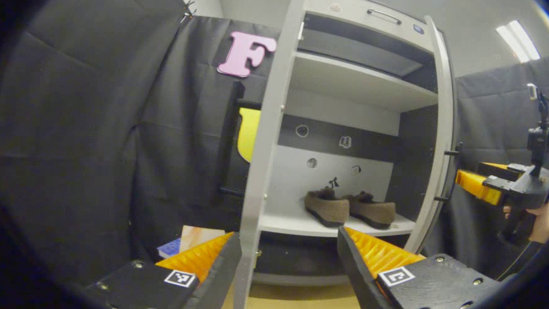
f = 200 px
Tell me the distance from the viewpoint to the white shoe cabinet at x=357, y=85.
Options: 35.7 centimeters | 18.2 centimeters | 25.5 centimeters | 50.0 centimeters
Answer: 50.0 centimeters
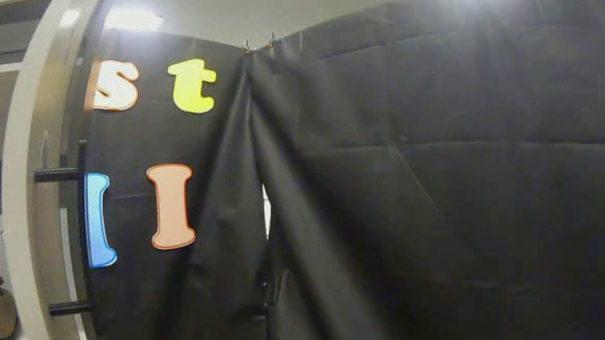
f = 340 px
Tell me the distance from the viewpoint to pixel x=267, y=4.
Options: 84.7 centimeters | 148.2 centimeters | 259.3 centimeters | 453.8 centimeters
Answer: 148.2 centimeters
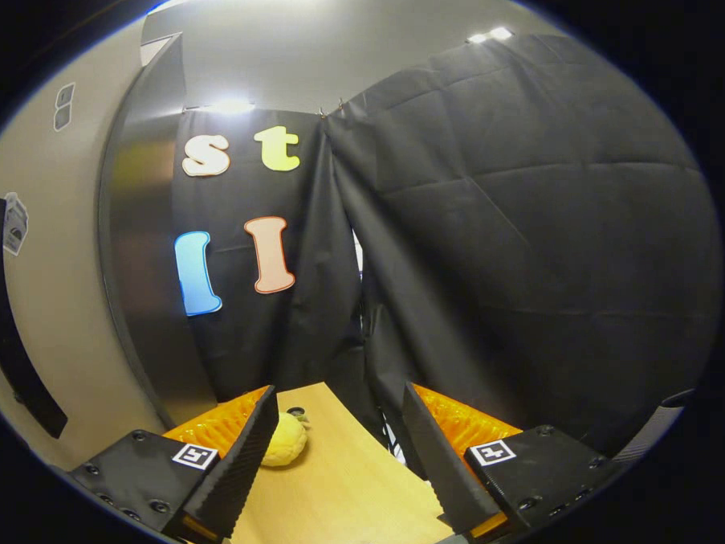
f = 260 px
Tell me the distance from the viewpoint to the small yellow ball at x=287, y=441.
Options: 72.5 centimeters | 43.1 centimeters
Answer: 43.1 centimeters
